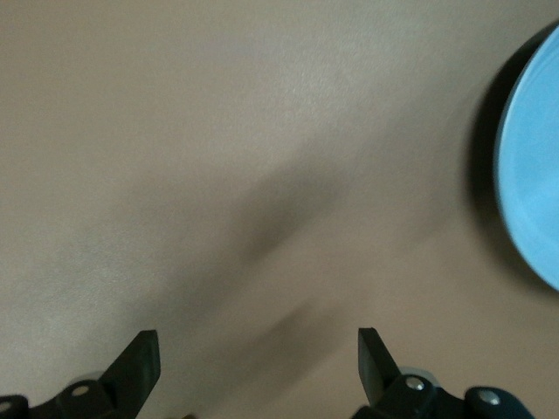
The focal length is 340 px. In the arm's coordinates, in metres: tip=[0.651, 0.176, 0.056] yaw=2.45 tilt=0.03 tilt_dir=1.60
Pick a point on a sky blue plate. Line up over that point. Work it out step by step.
Sky blue plate: pixel (527, 153)
Going straight down, the gripper lands at: (261, 289)
Error right in the image ≈ 0.169 m
Error up in the image ≈ 0.087 m
Image right, in the arm's axes = (cos(yaw), sin(yaw)) = (cos(2.45), sin(2.45)) = (-0.770, 0.638)
Image up, in the arm's axes = (-sin(yaw), cos(yaw)) = (-0.638, -0.770)
Move = error right · image right + error up · image up = 0.169 · (-0.770, 0.638) + 0.087 · (-0.638, -0.770) = (-0.186, 0.041) m
Goal = tip + move = (0.651, 0.176) + (-0.186, 0.041) = (0.465, 0.217) m
Distance to move = √((-0.186)² + 0.041²) = 0.190 m
Already lined up (within 0.02 m)? 0.190 ≥ 0.02, so no
